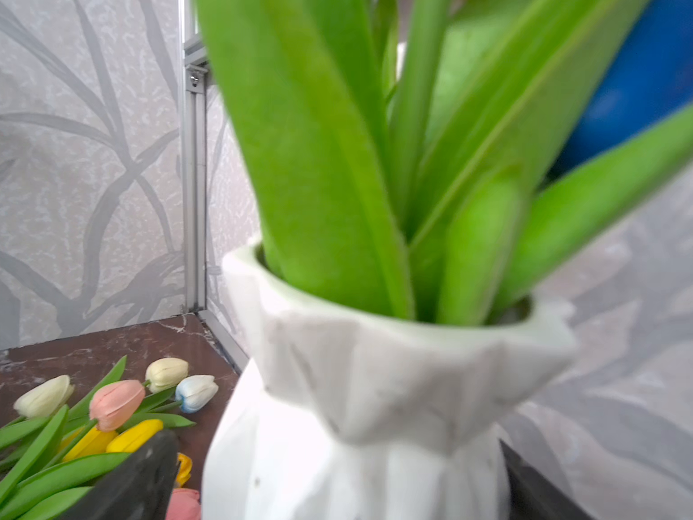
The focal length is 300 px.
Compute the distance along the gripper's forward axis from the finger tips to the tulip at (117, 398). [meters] 0.128
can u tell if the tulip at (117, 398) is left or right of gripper left
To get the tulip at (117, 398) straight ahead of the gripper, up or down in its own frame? down
